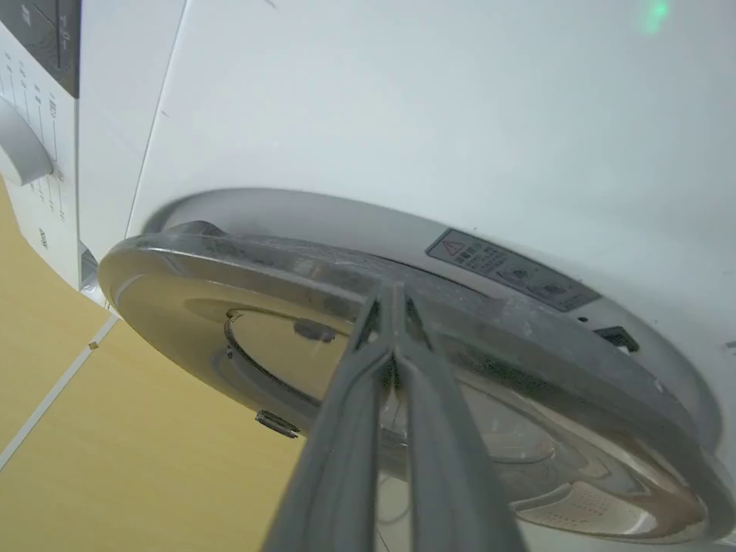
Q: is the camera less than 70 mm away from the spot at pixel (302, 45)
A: no
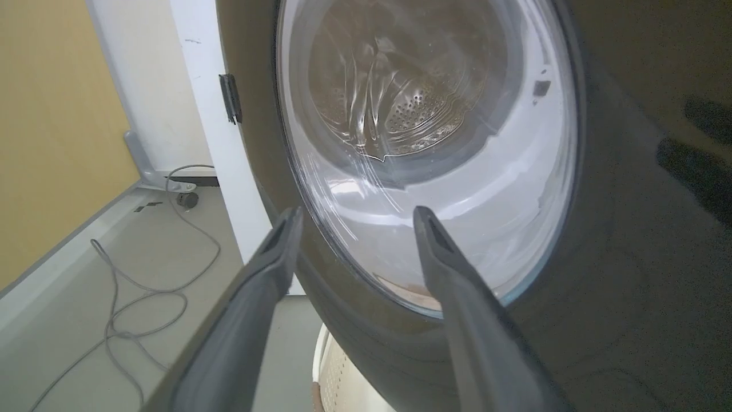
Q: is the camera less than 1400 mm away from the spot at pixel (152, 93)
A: yes
